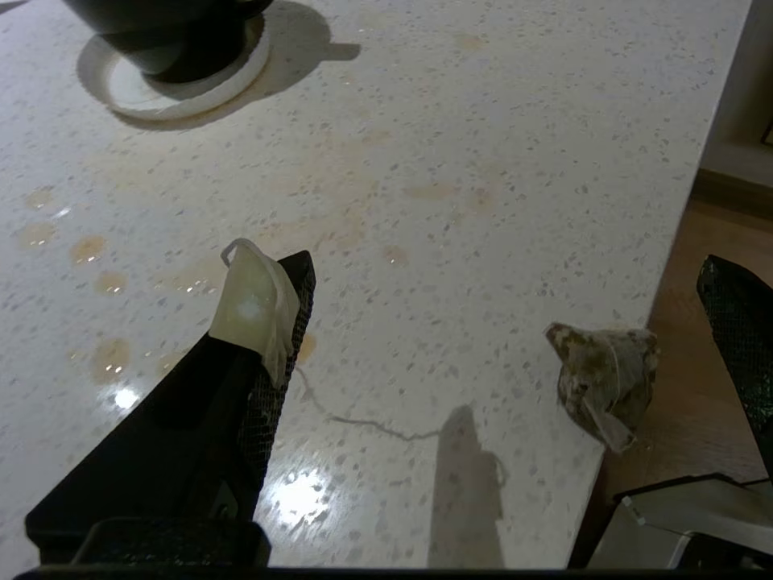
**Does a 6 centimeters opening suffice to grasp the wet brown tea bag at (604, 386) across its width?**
Yes.

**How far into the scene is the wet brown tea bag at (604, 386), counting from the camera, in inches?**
I'd say 6.3 inches.

